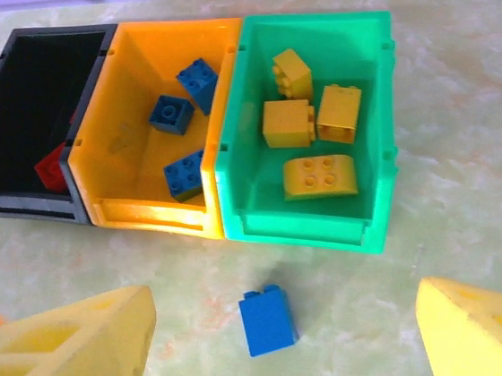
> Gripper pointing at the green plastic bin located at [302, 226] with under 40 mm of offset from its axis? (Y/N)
N.
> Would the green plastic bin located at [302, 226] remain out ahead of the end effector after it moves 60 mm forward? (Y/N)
Y.
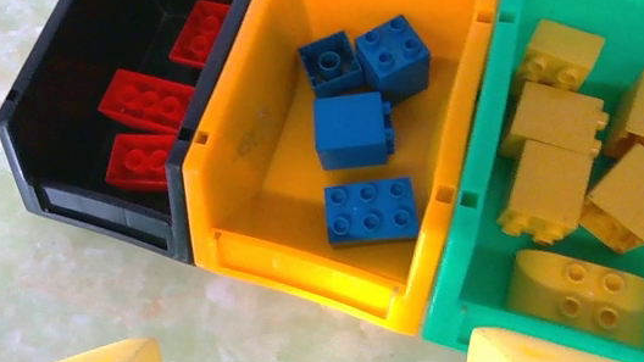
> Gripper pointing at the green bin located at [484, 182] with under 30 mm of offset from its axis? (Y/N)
N.
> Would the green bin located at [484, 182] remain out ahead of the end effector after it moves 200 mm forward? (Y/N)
N.
